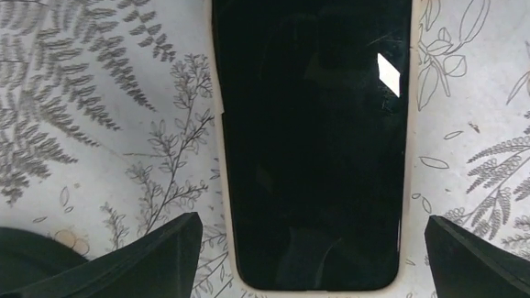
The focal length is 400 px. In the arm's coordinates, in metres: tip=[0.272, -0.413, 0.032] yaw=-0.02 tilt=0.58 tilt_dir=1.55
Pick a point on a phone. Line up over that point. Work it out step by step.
Phone: pixel (312, 5)
Where the gripper would land: (315, 207)
Gap right in the picture: about -0.002 m
Gap up in the picture: about 0.077 m
Picture right, in the arm's axes = (cos(yaw), sin(yaw)) = (cos(-0.02), sin(-0.02)) = (1.000, -0.020)
Picture up, in the arm's axes = (-sin(yaw), cos(yaw)) = (0.020, 1.000)
Move = gap right * picture right + gap up * picture up = -0.002 * (1.000, -0.020) + 0.077 * (0.020, 1.000) = (0.000, 0.077) m
Goal = tip + move = (0.272, -0.413) + (0.000, 0.077) = (0.272, -0.336) m
Distance to move = sqrt(0.000^2 + 0.077^2) = 0.077 m
Lined up already (within 0.02 m)? 0.077 >= 0.02, so no
